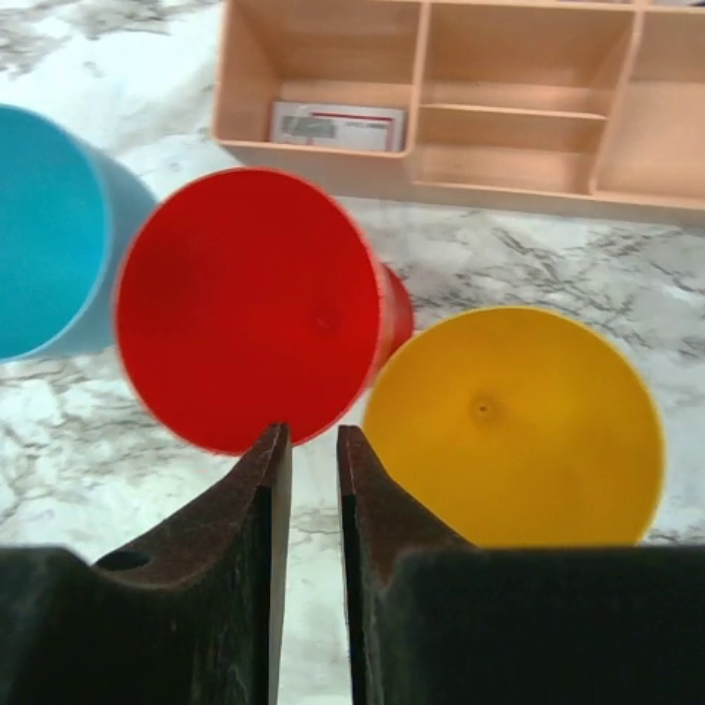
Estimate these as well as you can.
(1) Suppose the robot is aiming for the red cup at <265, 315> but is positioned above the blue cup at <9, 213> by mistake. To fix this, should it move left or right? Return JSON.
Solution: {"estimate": "right"}
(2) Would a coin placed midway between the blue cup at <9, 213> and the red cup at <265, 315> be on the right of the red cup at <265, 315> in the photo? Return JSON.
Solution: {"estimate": "no"}
